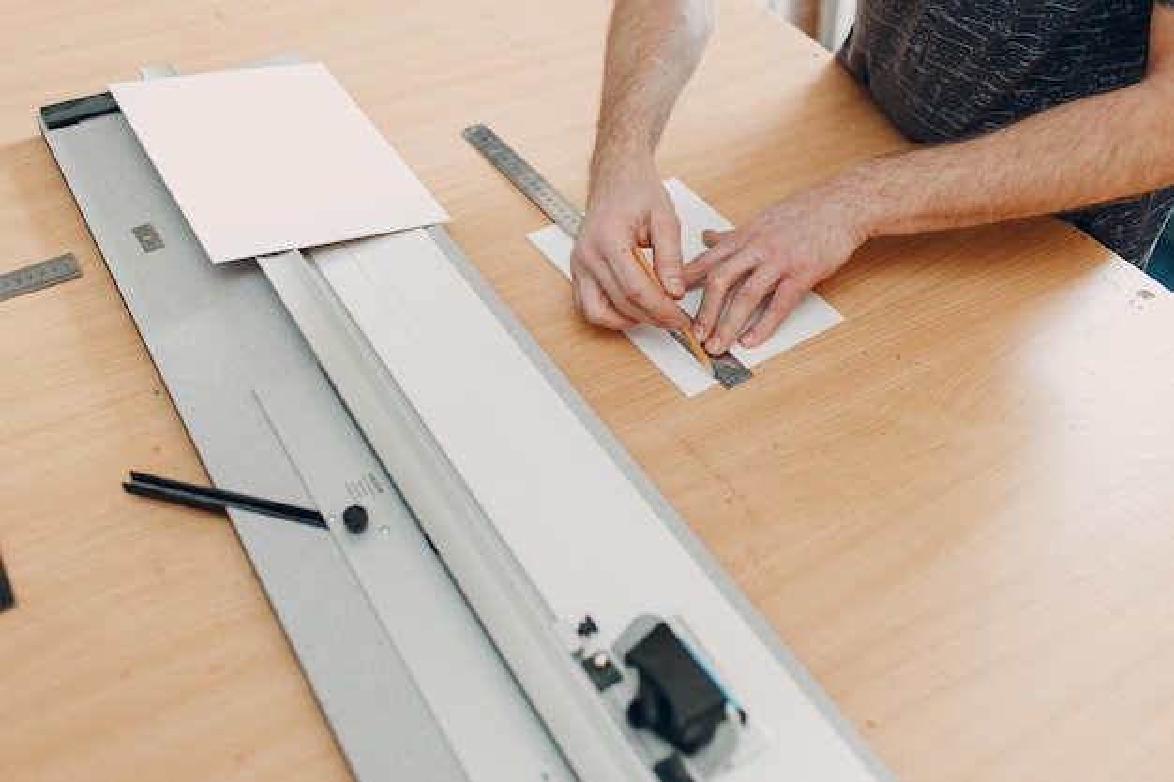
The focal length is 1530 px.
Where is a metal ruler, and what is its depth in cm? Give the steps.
Location: (574, 222)
Opposite edges: (466, 128), (747, 379)
Apparent span = √((747 - 466)² + (379 - 128)²) = 377 px
Physical span ≈ 27.3 cm
Distance = focal length · physical span / apparent span = 1530 · 27.3 / 377 = 110.8 cm
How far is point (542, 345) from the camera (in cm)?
99.8
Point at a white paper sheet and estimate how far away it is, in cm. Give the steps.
Location: (272, 160)
Opposite edges: (122, 111), (445, 216)
Apparent span = √((445 - 122)² + (216 - 111)²) = 340 px
Physical span ≈ 24.1 cm
Distance = focal length · physical span / apparent span = 1530 · 24.1 / 340 = 108.5 cm
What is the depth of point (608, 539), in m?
0.866
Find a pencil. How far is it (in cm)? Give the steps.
Location: (683, 315)
Opposite edges: (634, 248), (713, 372)
Apparent span = √((713 - 634)² + (372 - 248)²) = 147 px
Physical span ≈ 9.4 cm
Distance = focal length · physical span / apparent span = 1530 · 9.4 / 147 = 97.8 cm
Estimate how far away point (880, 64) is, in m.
1.183
